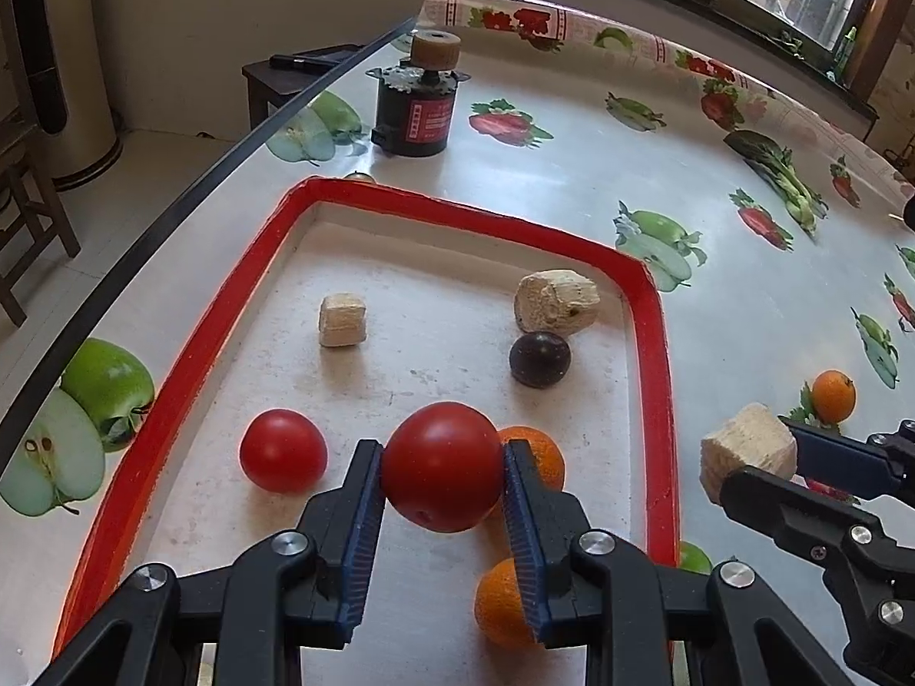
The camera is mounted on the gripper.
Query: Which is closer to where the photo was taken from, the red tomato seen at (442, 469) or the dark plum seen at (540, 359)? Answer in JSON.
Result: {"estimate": "red tomato"}
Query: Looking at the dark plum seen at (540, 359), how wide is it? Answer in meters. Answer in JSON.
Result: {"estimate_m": 0.029}
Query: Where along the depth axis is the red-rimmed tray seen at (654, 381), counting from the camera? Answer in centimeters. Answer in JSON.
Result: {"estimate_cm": 21.4}
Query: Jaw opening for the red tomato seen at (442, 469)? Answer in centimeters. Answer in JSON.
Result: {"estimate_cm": 2.9}
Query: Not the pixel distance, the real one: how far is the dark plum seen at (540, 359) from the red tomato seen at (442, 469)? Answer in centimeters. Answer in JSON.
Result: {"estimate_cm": 11.4}
